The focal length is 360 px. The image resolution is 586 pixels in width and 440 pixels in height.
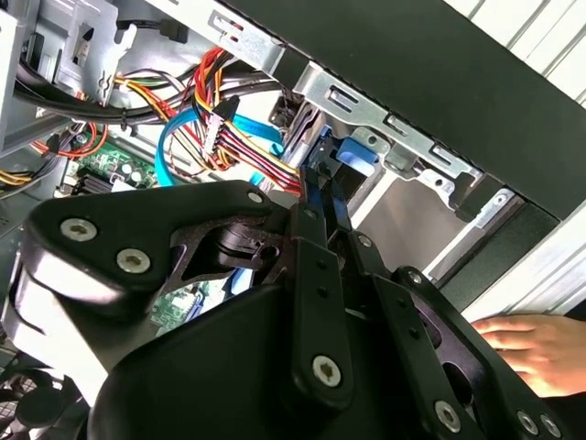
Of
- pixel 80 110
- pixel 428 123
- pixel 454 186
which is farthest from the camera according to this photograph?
pixel 80 110

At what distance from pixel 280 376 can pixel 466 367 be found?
0.194 feet

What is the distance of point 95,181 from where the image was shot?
31.0cm

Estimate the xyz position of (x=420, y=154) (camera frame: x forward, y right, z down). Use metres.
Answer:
(0.142, 0.050, -0.025)

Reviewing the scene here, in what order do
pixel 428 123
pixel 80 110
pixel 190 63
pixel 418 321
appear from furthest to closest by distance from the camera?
pixel 190 63 > pixel 80 110 > pixel 428 123 > pixel 418 321

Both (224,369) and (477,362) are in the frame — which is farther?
(477,362)

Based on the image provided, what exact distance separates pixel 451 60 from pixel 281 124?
0.513 ft

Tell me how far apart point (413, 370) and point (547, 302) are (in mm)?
407

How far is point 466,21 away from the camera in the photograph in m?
0.12

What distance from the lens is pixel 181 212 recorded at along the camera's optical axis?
90 mm

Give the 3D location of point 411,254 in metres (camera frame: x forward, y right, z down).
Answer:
(0.225, 0.074, 0.022)

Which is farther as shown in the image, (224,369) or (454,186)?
(454,186)

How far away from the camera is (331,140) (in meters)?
0.16

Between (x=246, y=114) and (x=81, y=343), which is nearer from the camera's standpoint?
(x=81, y=343)

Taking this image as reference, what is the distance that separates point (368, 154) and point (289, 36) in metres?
0.06

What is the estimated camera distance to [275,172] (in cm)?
15.8

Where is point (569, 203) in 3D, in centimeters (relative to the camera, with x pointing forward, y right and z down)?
(14.4, 11.2, -0.6)

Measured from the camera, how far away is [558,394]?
36.3 cm

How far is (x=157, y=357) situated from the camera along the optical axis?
6.1cm

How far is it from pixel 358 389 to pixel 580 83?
33.4cm

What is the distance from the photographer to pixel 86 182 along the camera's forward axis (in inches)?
12.24

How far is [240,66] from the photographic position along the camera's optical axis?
0.22 metres
